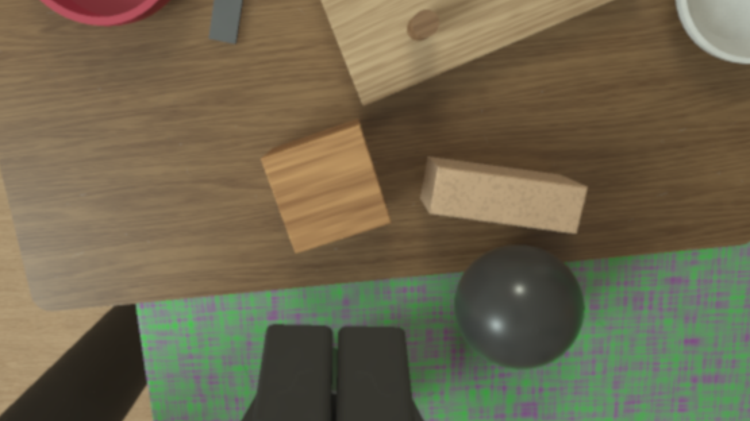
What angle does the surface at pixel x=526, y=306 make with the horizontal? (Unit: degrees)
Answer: 22°
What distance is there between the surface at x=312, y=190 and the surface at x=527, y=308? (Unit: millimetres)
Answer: 130 millimetres
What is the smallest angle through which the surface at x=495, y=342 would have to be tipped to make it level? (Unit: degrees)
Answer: 37°
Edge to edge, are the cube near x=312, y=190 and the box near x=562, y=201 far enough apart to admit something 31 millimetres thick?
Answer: No
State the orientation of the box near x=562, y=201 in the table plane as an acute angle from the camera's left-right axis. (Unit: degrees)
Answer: 9°
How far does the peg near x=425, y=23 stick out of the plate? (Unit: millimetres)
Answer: 32 millimetres
